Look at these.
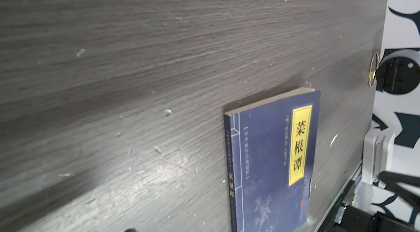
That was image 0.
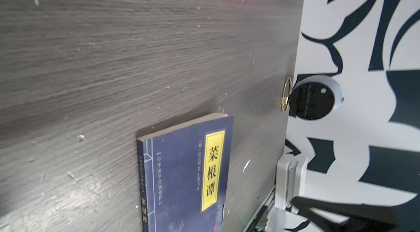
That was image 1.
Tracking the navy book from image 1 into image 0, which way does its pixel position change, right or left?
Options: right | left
right
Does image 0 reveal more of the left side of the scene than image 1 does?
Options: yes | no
yes
